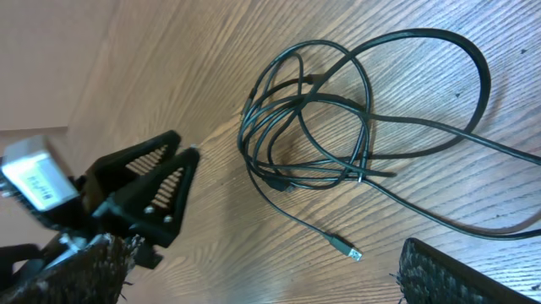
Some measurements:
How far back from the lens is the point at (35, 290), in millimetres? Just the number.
60
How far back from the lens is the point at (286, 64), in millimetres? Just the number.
342
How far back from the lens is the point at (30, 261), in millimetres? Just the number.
217
